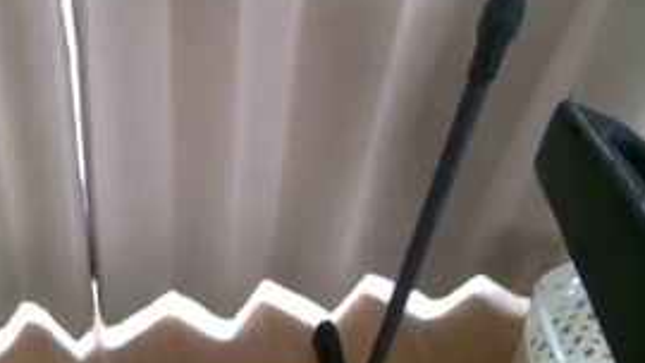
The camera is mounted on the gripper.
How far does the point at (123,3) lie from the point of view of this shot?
About 89.0 cm.

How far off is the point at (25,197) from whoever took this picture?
About 109.3 cm.

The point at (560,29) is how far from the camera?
About 107.8 cm.

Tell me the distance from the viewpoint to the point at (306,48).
About 105.0 cm.

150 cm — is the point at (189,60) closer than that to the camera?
Yes.

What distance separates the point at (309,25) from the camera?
About 102.5 cm.

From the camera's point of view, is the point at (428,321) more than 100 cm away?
Yes.

